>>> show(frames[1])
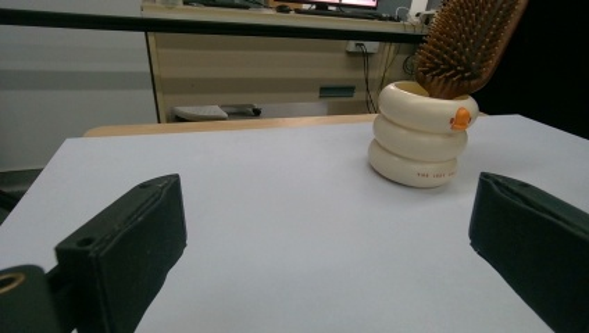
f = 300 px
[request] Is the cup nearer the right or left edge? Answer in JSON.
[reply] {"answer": "right"}
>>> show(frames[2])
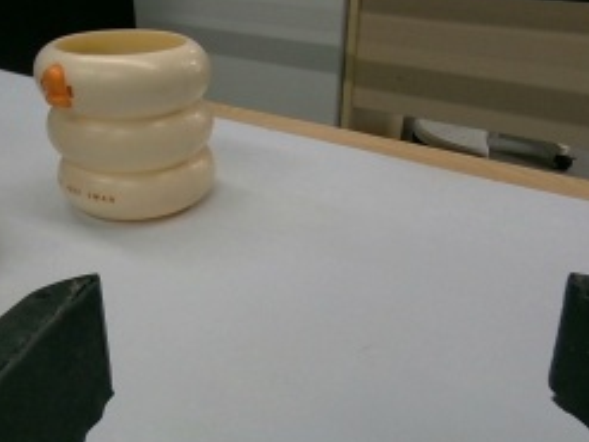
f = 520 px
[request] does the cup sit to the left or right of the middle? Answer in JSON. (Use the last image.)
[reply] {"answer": "left"}
